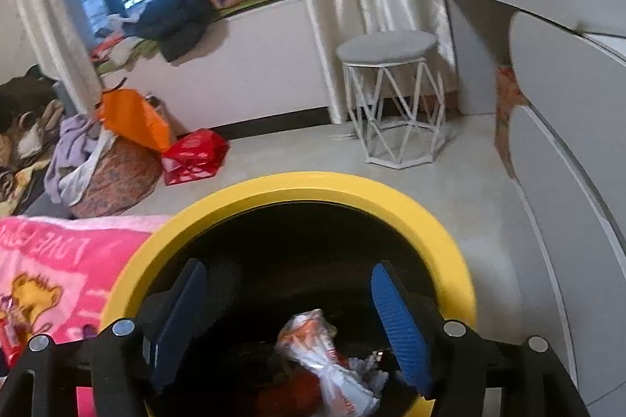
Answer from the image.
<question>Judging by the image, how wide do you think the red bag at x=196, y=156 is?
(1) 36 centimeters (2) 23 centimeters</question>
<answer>1</answer>
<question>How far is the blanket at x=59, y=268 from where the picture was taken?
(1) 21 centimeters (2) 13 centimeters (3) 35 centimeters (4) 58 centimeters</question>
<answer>3</answer>
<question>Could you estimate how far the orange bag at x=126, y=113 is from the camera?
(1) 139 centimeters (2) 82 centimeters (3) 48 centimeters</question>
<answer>1</answer>
